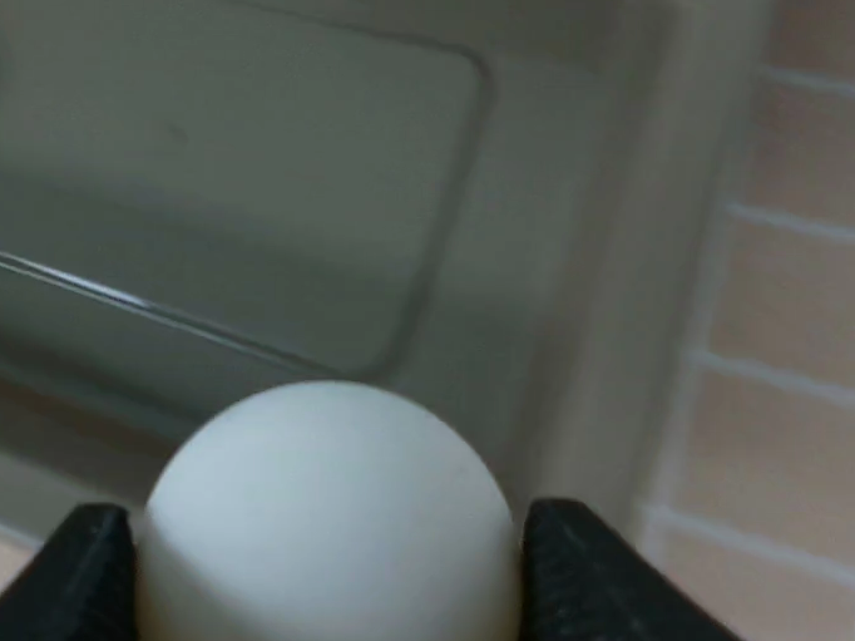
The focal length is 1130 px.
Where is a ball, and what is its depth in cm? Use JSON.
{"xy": [329, 551], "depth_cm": 10.1}
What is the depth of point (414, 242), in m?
0.300
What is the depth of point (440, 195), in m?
0.303
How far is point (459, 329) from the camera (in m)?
0.289
